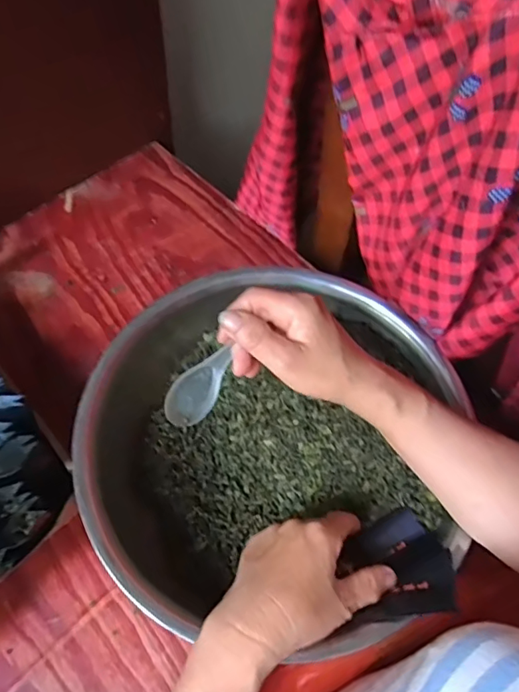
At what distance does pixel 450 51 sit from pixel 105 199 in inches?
18.98

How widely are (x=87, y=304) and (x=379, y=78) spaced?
0.402 m

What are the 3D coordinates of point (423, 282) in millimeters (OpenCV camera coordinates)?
(139, -54, 436)

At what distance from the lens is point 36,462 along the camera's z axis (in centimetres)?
39.7

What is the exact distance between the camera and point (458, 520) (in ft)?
1.306

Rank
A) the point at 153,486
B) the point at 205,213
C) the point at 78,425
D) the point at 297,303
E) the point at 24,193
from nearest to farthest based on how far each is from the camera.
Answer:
the point at 297,303
the point at 78,425
the point at 153,486
the point at 205,213
the point at 24,193

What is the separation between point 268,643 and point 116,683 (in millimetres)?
191

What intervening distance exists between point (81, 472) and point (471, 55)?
40.4cm

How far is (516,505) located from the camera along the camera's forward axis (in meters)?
0.356

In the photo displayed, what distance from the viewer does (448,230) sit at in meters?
0.385

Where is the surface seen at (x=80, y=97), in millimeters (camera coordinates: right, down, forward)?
(-254, -352, 729)

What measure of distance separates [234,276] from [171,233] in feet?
0.634

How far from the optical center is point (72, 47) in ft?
2.311

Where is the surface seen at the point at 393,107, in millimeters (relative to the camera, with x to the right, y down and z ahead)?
(97, -174, 375)

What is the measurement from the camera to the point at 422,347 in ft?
1.612

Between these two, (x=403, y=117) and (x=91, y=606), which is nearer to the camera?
(x=403, y=117)

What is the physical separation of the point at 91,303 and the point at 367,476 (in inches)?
14.61

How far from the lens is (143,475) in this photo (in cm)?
47.5

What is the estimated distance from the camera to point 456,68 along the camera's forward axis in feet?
1.096

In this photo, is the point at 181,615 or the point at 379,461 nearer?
the point at 181,615

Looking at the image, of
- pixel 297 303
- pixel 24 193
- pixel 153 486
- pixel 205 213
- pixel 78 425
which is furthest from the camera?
pixel 24 193

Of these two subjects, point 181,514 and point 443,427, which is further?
point 181,514

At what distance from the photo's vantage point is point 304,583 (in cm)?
34.3
